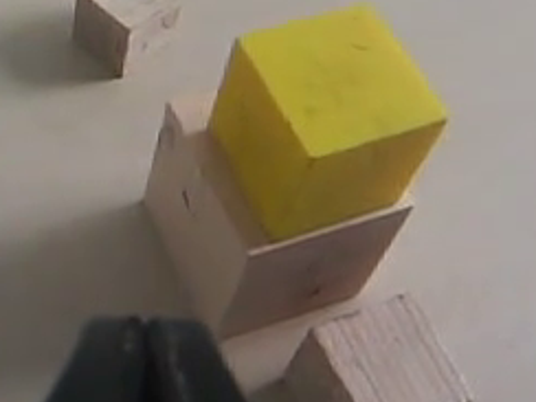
In image terms, the vertical direction the tiny pale wood cube at [374, 381] must move to reach the yellow cube at [326, 117] is up.
To sit at the horizontal centre of the frame, the tiny pale wood cube at [374, 381] should move left.
